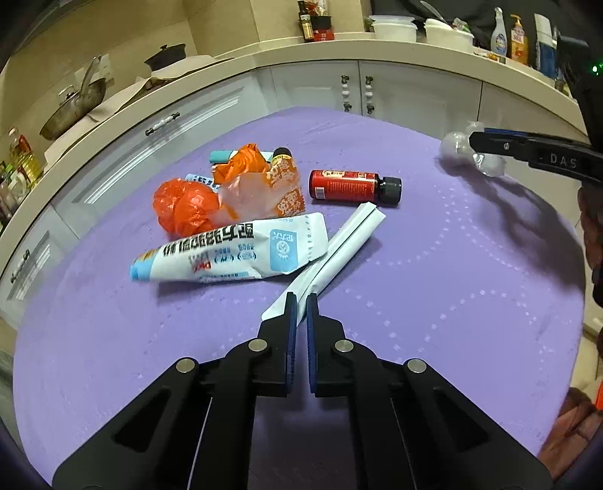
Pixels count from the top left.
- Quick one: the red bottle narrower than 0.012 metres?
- No
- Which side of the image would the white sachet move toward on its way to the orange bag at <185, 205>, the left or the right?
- Left
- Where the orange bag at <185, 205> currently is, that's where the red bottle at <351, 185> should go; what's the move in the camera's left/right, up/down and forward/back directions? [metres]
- Left: 0.121 metres, down: 0.017 metres, back: 0.018 metres
